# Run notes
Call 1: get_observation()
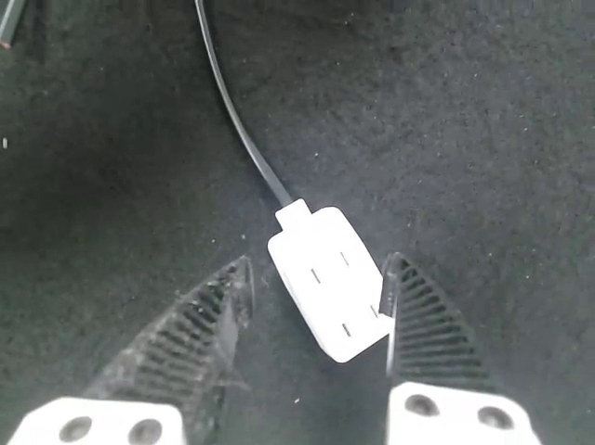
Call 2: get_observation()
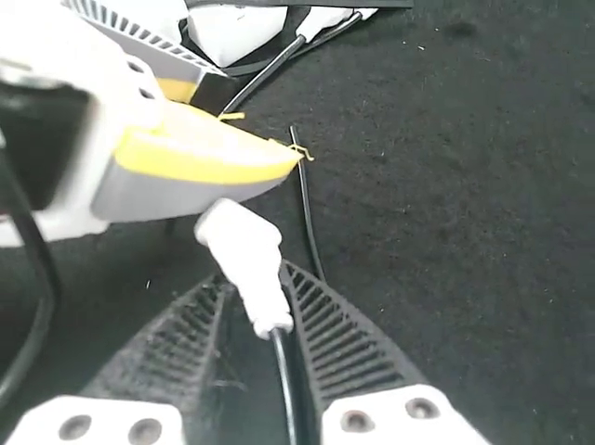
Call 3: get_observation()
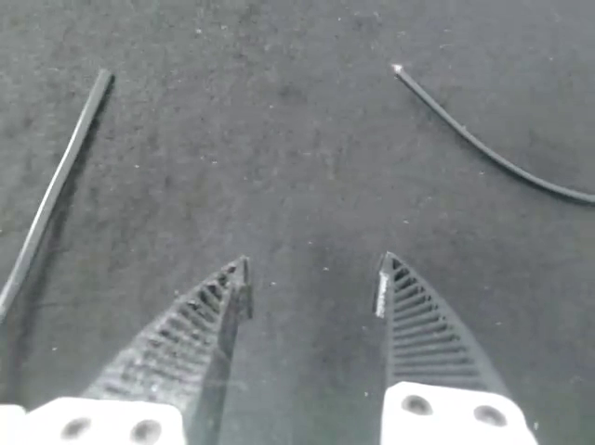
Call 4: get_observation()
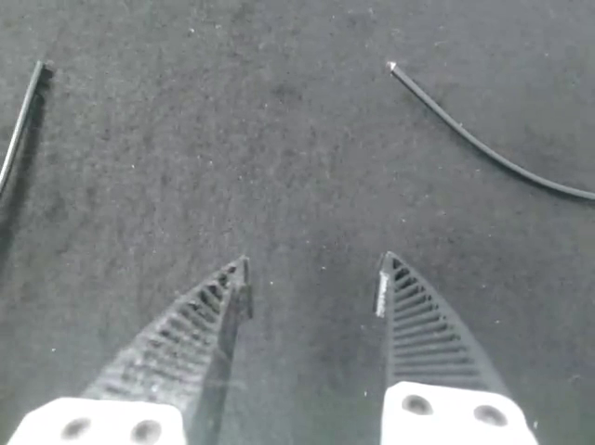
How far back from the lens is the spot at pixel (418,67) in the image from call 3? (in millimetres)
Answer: 187
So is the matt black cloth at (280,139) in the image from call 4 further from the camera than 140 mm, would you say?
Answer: yes
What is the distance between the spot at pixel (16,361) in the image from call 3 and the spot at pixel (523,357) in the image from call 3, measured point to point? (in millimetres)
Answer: 189
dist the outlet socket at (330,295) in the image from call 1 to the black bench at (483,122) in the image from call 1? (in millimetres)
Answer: 100
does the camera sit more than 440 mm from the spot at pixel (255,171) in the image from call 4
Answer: no
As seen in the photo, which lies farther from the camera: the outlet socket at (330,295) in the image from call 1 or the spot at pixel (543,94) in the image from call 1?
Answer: spot at pixel (543,94) in the image from call 1
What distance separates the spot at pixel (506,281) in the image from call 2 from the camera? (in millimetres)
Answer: 214
